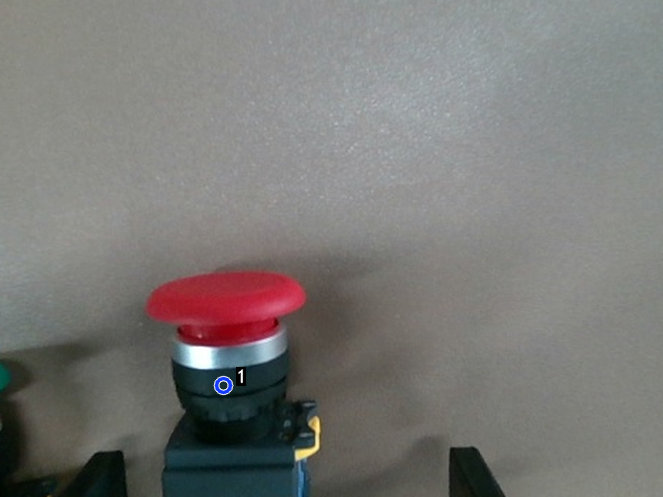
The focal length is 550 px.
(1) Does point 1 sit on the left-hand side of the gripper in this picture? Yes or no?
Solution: Yes.
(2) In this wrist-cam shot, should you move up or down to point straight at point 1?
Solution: Up, as the camera sees it.
